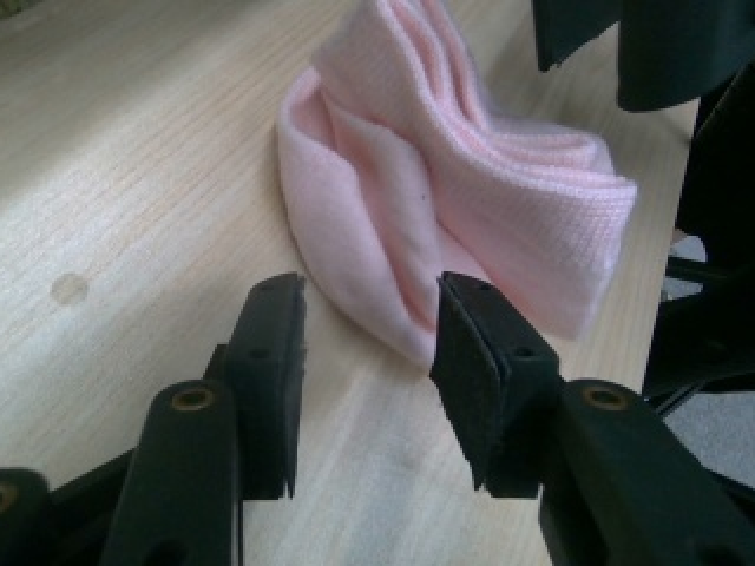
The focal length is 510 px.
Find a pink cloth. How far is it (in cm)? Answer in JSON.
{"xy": [437, 185], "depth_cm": 12.2}
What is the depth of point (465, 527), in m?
0.12
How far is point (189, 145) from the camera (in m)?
0.12
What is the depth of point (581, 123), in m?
0.21
